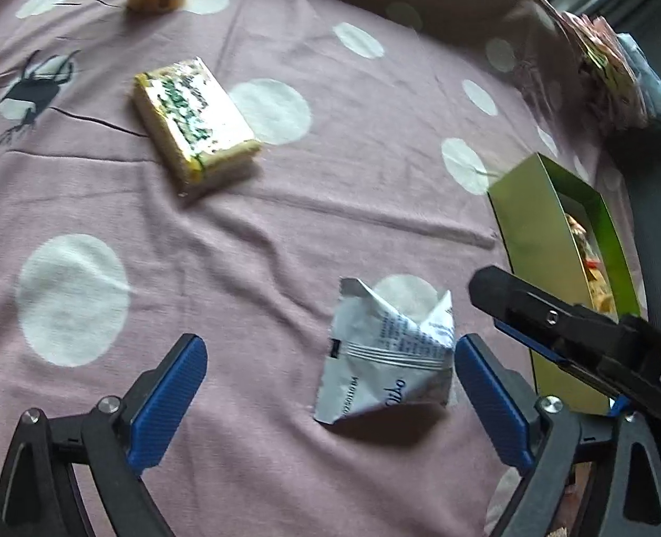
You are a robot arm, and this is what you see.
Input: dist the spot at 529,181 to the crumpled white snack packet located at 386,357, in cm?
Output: ~21.9 centimetres
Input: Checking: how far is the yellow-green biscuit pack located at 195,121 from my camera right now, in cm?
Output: ~17.3 centimetres
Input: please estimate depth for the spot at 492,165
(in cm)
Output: ~32.2 centimetres
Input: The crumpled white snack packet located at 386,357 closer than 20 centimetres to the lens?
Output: yep
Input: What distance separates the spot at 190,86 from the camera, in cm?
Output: ~18.0 centimetres
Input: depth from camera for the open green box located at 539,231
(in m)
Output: ~0.239 metres
